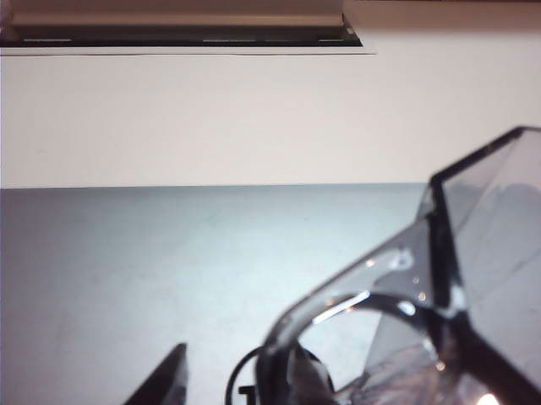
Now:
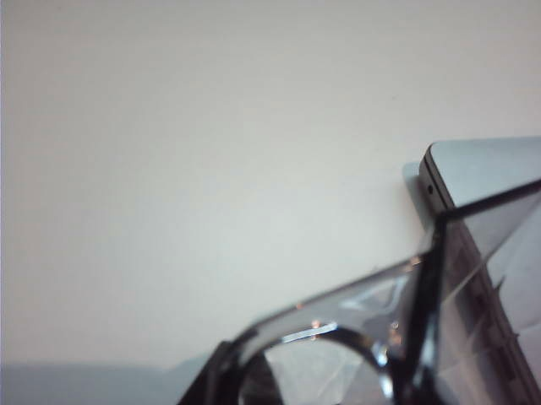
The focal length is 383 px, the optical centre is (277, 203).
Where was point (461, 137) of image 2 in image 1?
[69, 187]
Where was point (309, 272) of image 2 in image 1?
out of view
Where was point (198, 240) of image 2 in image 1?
out of view
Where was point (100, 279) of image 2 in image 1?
out of view
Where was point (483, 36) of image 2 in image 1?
[191, 96]
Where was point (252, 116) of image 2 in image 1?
out of view
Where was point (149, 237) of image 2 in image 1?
out of view
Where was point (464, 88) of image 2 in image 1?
[120, 141]
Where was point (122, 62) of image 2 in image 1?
out of view
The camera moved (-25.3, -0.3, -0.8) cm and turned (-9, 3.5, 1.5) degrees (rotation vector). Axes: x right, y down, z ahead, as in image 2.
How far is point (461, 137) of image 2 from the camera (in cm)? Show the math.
Same point in image 1: (69, 187)
Lens distortion: small
Corrected for the turn = (69, 187) rotated by (9, -3.5, -1.5) degrees = (32, 130)
Parallax in x = 32 − 461 = -429 px
Pixels from centre = 32 − 277 = -245 px
Depth = (focal length × move right − pixels from centre × move ahead) ÷ parallax = (383 × (-25.3) − (-245) × (-0.8)) ÷ (-429) = (-9689.9 − 196) ÷ (-429) = -9885.9 ÷ (-429) = 23.0 cm
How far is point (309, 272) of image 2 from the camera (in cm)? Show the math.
Same point in image 1: out of view, so can't triangulate
Depth by eye ≈ 17.3 cm
